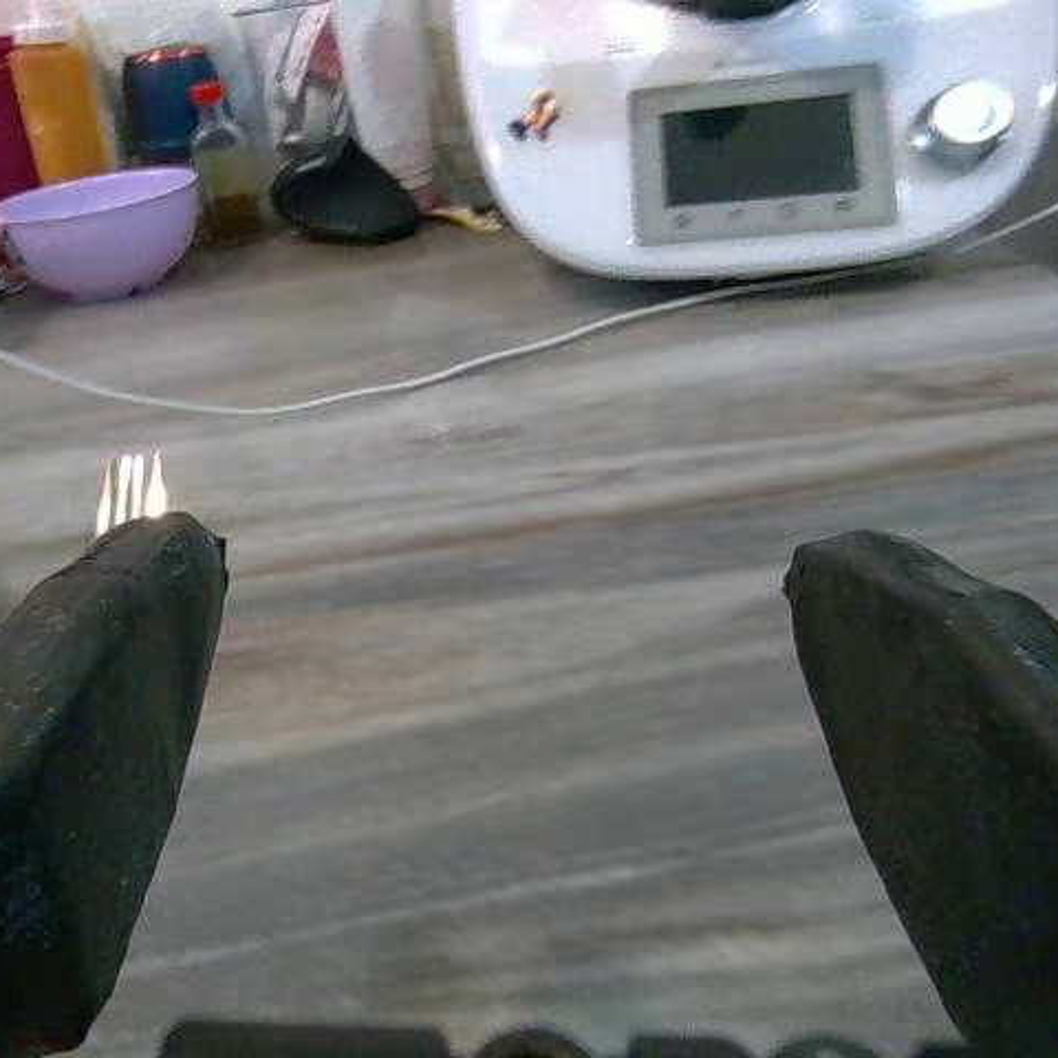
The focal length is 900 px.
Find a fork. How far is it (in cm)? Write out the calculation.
Pixel: (131, 492)
Edges: (100, 497), (163, 485)
Size in the image = sqrt((163 - 100)**2 + (497 - 485)**2) = 64 px
Physical size ~ 2.5 cm
Depth = focal length * physical size / size in the image = 900 * 2.5 / 64 = 35.2 cm
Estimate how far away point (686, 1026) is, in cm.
15.2
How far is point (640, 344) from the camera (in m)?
0.410
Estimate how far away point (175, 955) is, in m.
0.176
